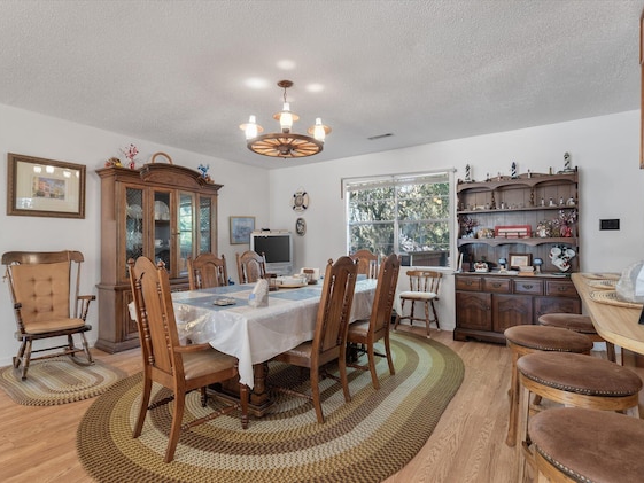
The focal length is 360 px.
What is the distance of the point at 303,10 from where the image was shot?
207cm

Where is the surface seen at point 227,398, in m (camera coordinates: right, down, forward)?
(-0.65, 1.08, 2.46)

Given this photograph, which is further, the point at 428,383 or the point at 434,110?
the point at 434,110

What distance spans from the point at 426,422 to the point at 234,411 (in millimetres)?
1276

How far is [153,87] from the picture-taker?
2997mm

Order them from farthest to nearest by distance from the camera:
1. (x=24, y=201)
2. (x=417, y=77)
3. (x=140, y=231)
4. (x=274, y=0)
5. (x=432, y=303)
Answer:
(x=432, y=303), (x=140, y=231), (x=24, y=201), (x=417, y=77), (x=274, y=0)

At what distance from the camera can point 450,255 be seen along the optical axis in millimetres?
4964

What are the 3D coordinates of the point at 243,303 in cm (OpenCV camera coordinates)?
(-53, 42, 243)

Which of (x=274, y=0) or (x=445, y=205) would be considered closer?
(x=274, y=0)

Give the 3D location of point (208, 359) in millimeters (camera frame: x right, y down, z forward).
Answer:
(-670, 695, 2109)

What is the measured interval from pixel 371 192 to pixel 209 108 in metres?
2.87

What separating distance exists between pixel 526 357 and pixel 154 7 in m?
2.66

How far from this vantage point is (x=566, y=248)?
417cm

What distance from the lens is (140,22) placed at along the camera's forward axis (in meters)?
2.13

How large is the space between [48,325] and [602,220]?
560 cm

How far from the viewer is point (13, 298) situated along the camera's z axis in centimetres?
312

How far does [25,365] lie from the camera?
9.79ft

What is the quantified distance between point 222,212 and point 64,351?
281cm

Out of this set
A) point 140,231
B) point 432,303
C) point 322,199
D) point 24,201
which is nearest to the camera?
point 24,201

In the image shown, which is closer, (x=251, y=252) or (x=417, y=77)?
(x=417, y=77)

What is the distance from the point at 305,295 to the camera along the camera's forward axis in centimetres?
276

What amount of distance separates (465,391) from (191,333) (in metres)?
2.13

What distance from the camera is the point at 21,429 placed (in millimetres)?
2221
